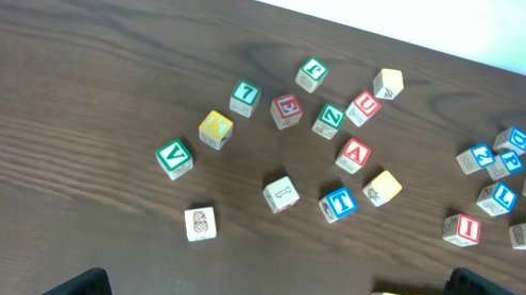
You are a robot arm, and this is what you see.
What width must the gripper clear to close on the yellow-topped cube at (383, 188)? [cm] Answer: 3.9 centimeters
